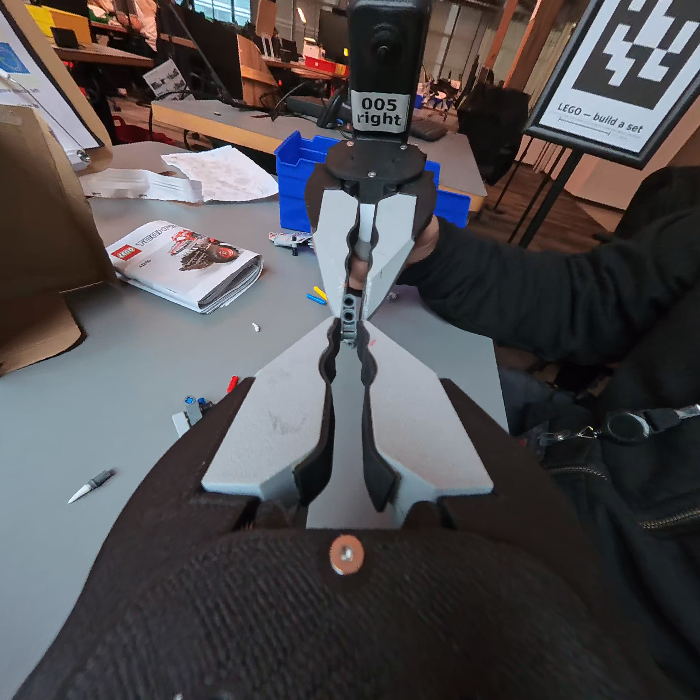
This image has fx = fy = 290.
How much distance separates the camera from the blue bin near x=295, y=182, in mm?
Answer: 412 mm, roughly.
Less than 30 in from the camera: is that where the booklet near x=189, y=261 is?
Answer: yes
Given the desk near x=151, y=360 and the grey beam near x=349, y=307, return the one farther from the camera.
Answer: The farther one is the desk.
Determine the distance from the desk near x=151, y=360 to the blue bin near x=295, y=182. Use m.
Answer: Looks like 0.311 m.
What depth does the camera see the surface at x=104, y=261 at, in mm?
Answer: It's 274 mm away.
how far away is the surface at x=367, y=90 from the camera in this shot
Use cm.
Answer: Estimated at 19.1 cm.
